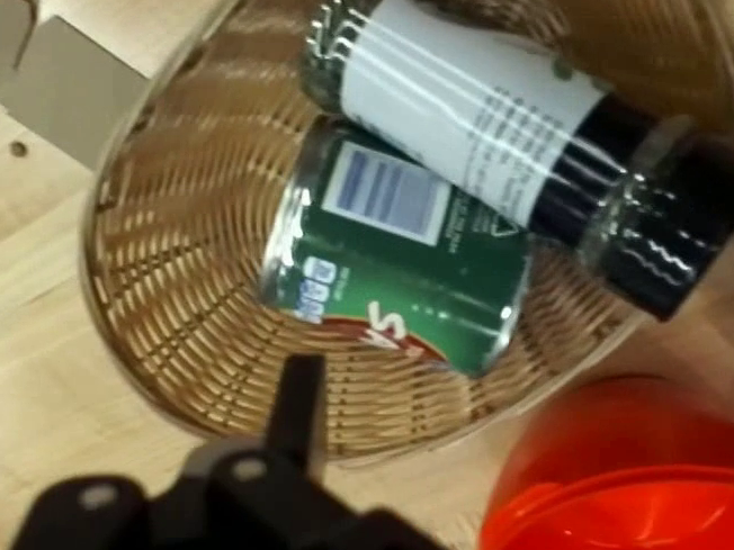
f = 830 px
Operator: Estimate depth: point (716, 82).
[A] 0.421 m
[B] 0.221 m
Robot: [B] 0.221 m
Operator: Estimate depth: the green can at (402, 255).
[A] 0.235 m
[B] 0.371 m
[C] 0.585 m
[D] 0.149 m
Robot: [A] 0.235 m
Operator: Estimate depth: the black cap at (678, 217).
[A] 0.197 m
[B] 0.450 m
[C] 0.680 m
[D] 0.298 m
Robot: [A] 0.197 m
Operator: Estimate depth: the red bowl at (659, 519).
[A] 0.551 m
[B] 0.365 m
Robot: [B] 0.365 m
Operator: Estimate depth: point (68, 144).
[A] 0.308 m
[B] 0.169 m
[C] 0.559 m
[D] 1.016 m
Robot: [A] 0.308 m
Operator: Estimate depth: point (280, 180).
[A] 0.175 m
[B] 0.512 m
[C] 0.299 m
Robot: [C] 0.299 m
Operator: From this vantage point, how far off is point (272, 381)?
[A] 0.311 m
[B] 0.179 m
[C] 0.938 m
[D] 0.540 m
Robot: [A] 0.311 m
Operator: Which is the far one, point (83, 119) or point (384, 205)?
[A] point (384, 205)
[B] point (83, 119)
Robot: [B] point (83, 119)
